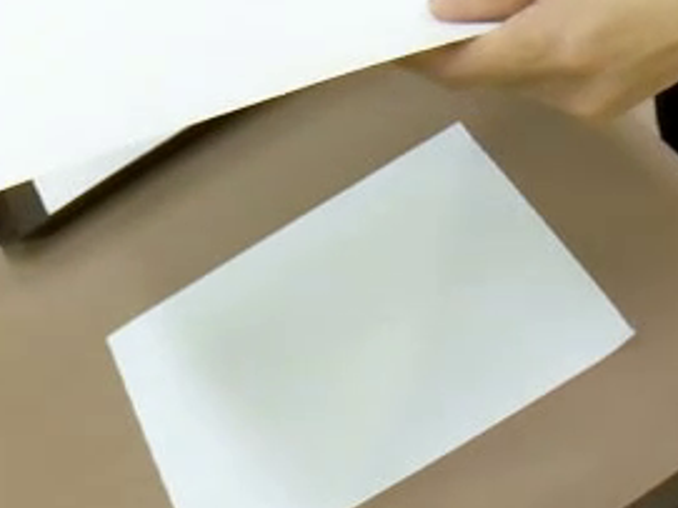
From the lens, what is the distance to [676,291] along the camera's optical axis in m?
0.523

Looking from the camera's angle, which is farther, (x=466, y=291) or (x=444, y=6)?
(x=466, y=291)

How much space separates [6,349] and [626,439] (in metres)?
0.452

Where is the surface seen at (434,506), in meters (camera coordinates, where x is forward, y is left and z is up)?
(0.494, -0.055, -0.142)

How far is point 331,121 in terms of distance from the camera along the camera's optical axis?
679 mm

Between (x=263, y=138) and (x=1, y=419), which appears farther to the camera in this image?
(x=263, y=138)

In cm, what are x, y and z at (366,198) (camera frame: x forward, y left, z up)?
(62.9, -1.9, 3.9)

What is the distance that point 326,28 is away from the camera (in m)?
0.368

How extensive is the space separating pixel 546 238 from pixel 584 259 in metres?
0.029

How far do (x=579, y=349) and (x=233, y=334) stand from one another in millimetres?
227

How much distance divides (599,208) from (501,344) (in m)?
0.115

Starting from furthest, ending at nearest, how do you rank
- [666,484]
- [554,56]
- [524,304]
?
1. [524,304]
2. [666,484]
3. [554,56]

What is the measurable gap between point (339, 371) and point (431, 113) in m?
0.212

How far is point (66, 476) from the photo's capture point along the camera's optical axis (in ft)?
1.889

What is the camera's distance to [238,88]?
0.356 meters

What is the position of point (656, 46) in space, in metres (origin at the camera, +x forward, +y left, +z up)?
(0.350, -0.130, 0.088)

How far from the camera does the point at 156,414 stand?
582mm

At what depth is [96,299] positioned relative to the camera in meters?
0.653

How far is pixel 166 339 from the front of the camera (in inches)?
24.17

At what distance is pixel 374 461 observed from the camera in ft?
1.706

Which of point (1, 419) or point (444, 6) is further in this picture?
point (1, 419)

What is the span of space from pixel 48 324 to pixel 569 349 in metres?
0.380

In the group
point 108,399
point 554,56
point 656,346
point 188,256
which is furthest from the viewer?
point 188,256
